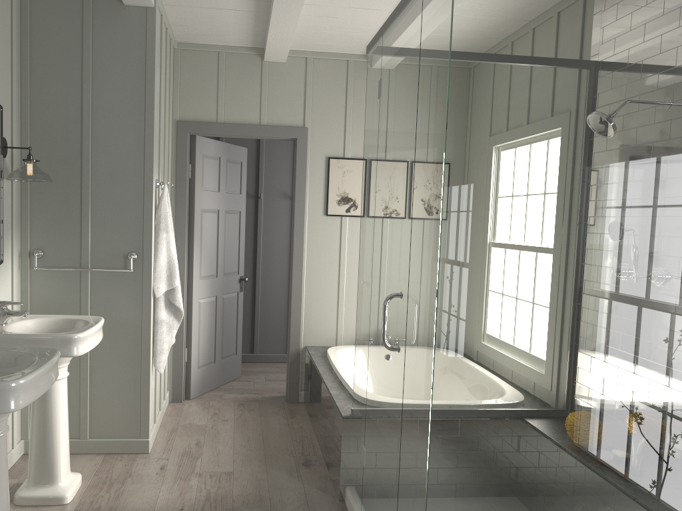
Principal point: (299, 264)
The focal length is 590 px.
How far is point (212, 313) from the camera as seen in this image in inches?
194

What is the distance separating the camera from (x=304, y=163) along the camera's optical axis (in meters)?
4.60

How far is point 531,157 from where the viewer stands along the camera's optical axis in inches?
72.1

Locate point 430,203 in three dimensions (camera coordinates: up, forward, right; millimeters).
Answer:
(201, 1921, 427)

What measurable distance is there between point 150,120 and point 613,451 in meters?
2.87

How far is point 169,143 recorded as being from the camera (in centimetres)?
427

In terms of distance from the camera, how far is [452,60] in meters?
1.78

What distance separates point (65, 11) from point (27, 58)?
347 millimetres

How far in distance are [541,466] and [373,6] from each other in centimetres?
280

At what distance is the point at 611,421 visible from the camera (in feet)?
6.34

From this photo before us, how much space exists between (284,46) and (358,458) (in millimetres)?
2805

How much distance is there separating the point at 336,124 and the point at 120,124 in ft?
5.87

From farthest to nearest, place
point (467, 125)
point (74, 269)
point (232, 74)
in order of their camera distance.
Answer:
point (232, 74) → point (74, 269) → point (467, 125)

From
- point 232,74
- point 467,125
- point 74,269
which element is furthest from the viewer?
point 232,74

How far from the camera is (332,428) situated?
3.40m

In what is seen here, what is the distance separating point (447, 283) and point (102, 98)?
2.51 metres

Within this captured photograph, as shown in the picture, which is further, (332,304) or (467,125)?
(332,304)

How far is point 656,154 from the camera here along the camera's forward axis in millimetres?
1874

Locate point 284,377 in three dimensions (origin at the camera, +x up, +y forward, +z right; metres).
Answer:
(-1.06, 5.50, -0.14)

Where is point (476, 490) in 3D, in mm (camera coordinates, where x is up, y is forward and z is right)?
(-729, 1902, 570)

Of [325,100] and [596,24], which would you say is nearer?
[596,24]

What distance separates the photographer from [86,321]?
3171 millimetres

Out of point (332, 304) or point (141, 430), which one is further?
point (332, 304)
